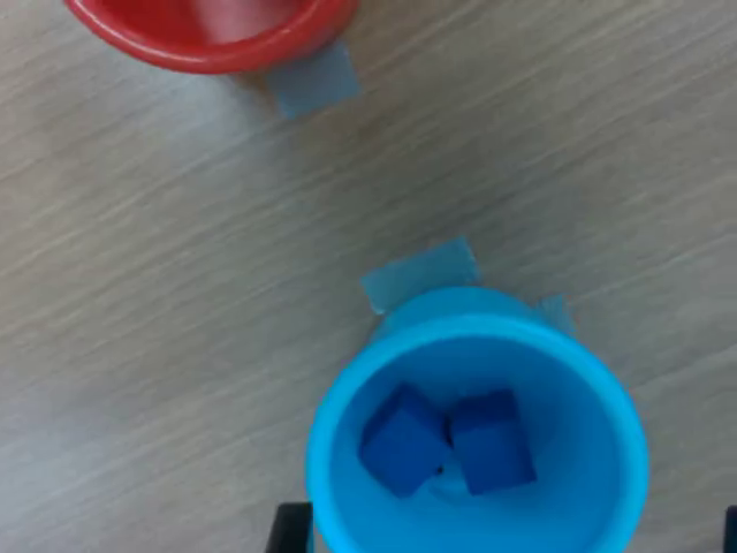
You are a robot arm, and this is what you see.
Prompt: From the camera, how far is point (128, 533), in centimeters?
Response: 31.0 centimeters, roughly.

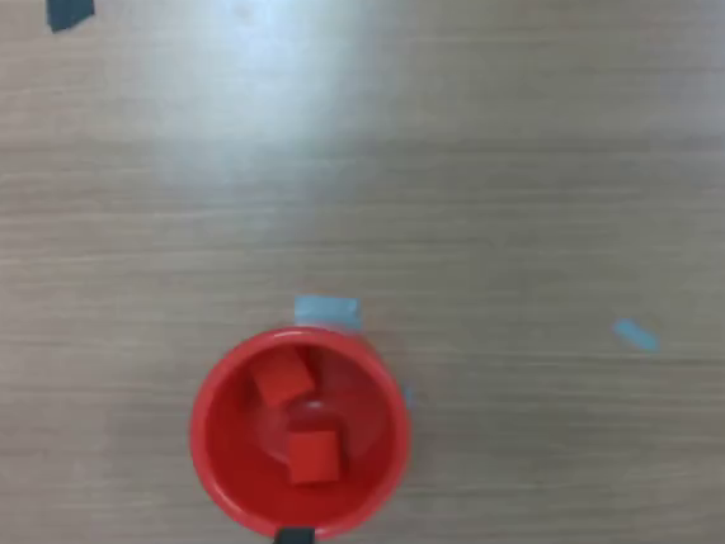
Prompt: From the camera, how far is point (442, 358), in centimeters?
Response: 40.5 centimeters, roughly.

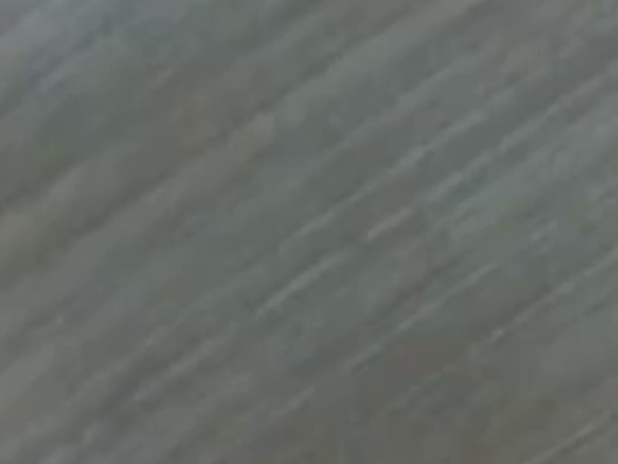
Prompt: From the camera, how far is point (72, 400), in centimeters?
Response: 16.1 centimeters, roughly.

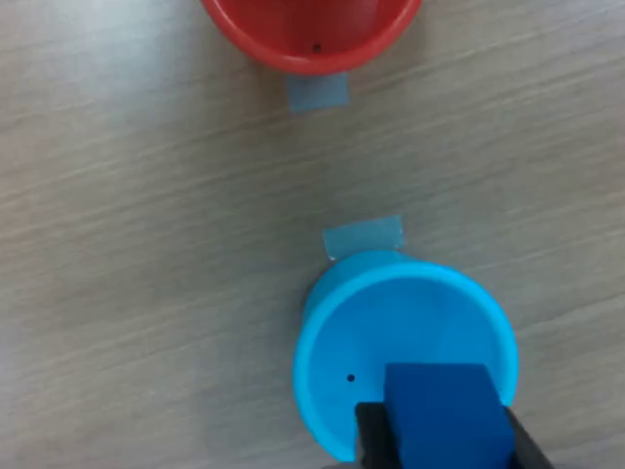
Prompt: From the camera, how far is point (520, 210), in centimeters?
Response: 33.2 centimeters, roughly.

